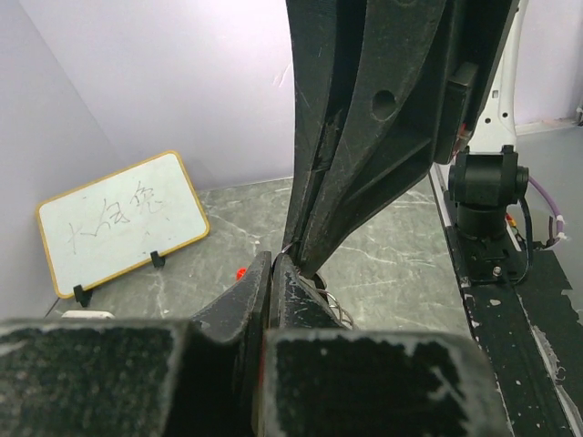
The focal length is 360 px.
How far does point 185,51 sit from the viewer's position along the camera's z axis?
700 millimetres

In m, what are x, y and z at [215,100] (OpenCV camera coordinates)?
(-0.161, -0.257, 0.759)

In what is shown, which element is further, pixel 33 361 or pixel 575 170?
pixel 575 170

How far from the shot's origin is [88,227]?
27.00 inches

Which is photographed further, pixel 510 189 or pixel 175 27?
pixel 175 27

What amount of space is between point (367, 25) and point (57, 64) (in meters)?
0.865

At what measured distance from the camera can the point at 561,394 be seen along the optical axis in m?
0.349

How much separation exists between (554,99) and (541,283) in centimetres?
42.9

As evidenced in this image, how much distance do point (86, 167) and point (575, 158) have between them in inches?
38.00

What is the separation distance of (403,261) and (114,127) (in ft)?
2.345

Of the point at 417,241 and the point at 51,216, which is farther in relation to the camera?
the point at 51,216

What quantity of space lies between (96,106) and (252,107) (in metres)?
0.366

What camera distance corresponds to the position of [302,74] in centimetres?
12.6

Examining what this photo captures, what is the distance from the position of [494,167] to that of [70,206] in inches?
28.94

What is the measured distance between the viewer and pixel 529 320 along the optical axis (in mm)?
410

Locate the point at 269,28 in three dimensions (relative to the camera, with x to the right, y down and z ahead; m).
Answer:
(-0.040, -0.355, 0.654)

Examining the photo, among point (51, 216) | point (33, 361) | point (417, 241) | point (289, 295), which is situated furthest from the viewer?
point (51, 216)

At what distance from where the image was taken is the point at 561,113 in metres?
0.684

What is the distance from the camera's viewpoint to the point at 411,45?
0.099 meters

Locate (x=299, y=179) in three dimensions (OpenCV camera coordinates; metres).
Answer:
(0.003, -0.016, 0.142)

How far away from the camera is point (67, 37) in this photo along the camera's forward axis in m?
0.711

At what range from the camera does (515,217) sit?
532 mm

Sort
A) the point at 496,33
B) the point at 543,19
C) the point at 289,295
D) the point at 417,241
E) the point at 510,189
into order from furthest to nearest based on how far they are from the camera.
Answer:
the point at 543,19 → the point at 417,241 → the point at 510,189 → the point at 496,33 → the point at 289,295
